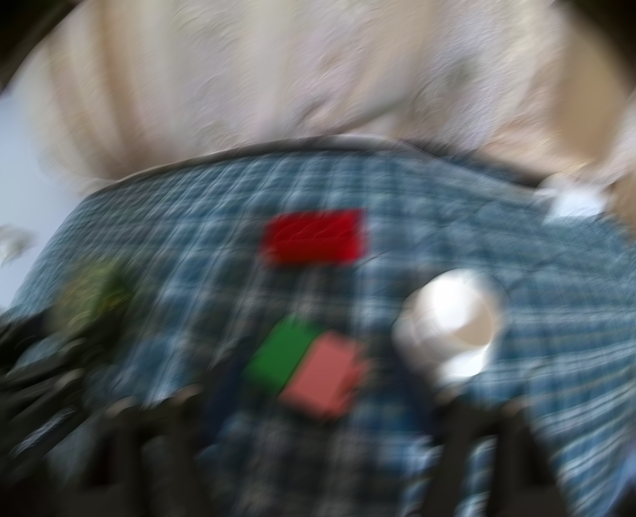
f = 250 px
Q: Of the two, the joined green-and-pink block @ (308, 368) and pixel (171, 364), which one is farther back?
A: Pixel (171, 364)
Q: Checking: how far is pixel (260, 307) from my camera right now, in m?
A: About 0.154 meters
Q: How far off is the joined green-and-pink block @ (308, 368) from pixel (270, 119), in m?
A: About 0.323 meters
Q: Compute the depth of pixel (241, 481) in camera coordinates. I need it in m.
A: About 0.088 meters
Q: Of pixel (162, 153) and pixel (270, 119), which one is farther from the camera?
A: Pixel (162, 153)
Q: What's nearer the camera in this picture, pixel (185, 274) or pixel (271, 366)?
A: Pixel (271, 366)
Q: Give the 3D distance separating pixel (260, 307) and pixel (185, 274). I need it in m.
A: About 0.078 meters
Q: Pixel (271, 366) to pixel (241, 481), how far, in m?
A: About 0.069 meters
